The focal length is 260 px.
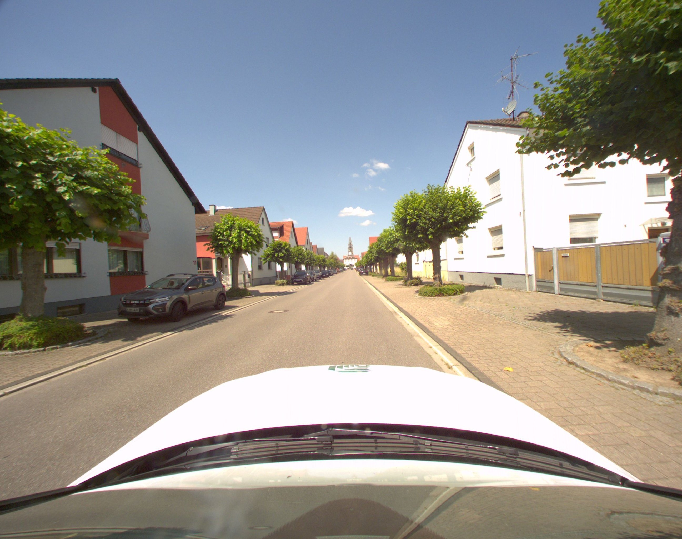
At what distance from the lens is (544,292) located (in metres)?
9.74

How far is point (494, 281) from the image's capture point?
13.4 metres

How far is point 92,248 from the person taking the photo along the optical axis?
34.7 ft

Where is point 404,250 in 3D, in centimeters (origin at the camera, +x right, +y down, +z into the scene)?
(409, -120, 1778)

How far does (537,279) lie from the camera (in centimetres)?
1033

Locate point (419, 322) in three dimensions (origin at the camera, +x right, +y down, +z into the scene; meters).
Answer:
(1.96, 1.43, 6.78)

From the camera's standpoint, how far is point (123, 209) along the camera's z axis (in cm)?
697

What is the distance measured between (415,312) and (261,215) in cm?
2702

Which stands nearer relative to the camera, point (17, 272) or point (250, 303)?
point (17, 272)

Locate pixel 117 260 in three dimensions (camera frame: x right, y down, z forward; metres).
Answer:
(-10.86, -0.33, 12.13)

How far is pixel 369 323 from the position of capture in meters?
6.97

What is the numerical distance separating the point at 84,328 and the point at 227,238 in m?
9.43

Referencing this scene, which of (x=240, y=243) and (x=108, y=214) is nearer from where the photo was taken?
(x=108, y=214)

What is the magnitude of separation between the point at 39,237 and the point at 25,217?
18.6 inches

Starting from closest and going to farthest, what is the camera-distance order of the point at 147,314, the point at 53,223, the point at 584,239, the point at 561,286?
1. the point at 53,223
2. the point at 147,314
3. the point at 561,286
4. the point at 584,239

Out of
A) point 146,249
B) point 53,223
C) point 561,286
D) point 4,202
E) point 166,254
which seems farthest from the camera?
point 166,254

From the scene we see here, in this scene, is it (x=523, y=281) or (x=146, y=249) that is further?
(x=146, y=249)

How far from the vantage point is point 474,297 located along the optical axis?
1035 cm

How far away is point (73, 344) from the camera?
19.1ft

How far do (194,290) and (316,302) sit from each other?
4.84 m

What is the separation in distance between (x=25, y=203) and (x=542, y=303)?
13210 mm

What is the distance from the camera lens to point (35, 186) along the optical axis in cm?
552

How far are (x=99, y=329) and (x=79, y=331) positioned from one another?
58cm
